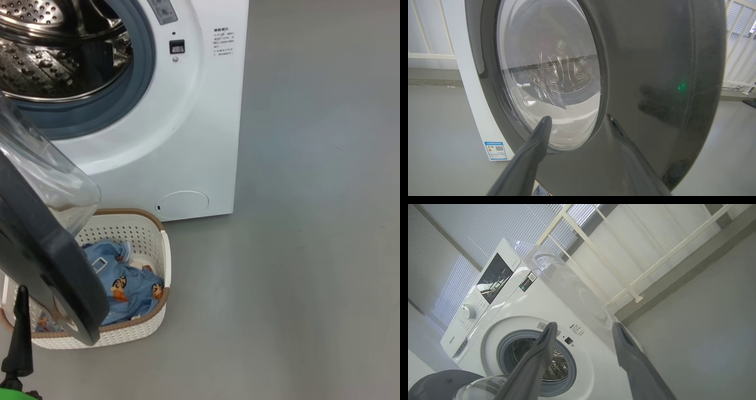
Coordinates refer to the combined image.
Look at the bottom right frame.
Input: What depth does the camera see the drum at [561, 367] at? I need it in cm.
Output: 54.9 cm
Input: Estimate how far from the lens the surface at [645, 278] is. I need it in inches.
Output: 45.8 in
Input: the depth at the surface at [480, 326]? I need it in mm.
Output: 492 mm
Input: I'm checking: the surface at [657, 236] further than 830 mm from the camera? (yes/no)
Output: yes
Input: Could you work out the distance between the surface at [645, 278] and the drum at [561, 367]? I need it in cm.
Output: 96.5 cm
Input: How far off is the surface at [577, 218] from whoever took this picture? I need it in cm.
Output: 110.6 cm
